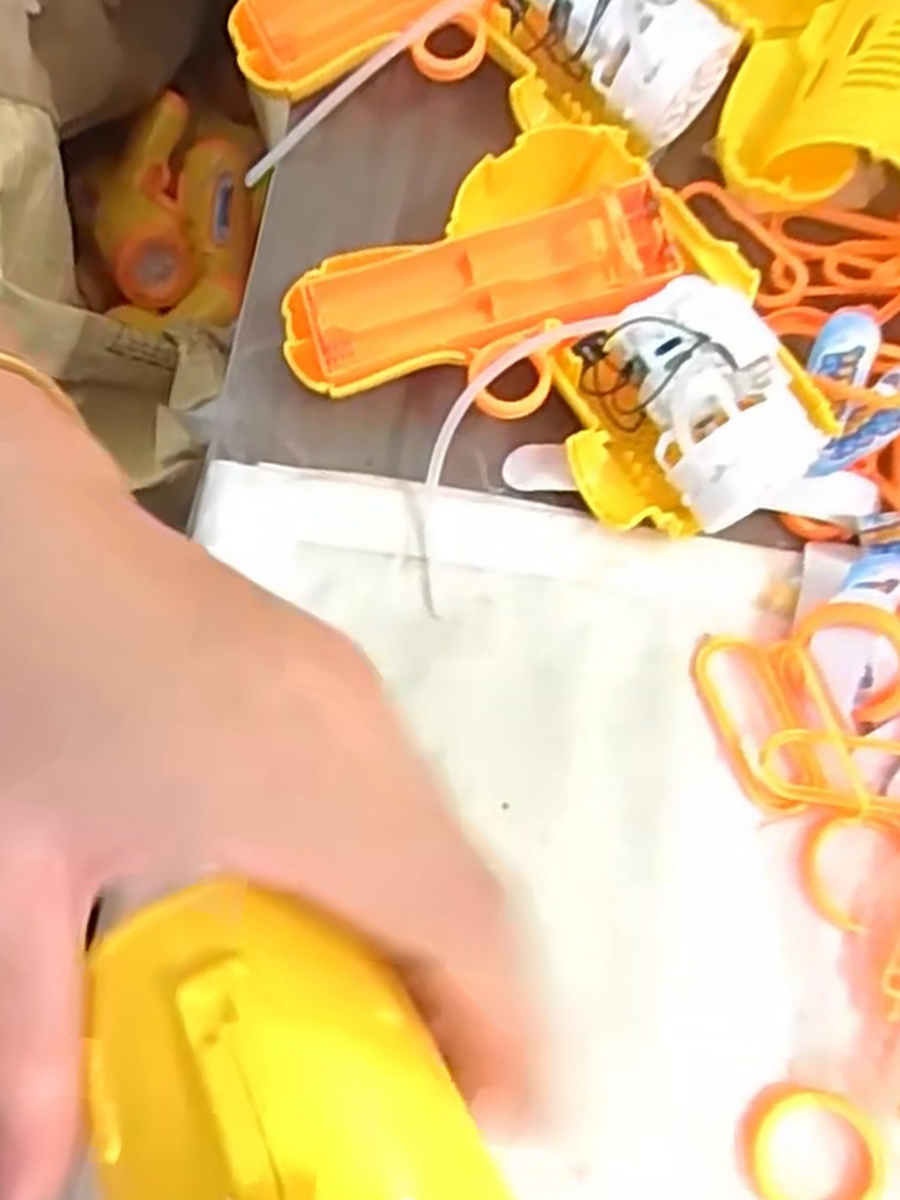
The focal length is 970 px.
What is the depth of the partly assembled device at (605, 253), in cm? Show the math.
Endpoints: (283, 357), (794, 360)
Actual size ≈ 15.4 cm
Size in the image = √((794 − 283)² + (360 − 357)²) = 511 px
Distance = focal length × actual size ÷ size in the image = 970 × 15.4 ÷ 511 = 29.2 cm
